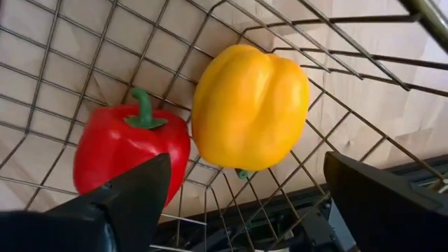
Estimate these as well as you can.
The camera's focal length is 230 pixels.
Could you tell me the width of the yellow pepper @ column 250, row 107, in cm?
Probably around 7.4 cm.
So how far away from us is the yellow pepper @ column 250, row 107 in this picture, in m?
Depth: 0.132 m.
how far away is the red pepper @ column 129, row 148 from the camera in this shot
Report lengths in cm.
About 12.9 cm.
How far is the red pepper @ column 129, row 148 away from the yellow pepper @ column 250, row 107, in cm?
The distance is about 7.3 cm.
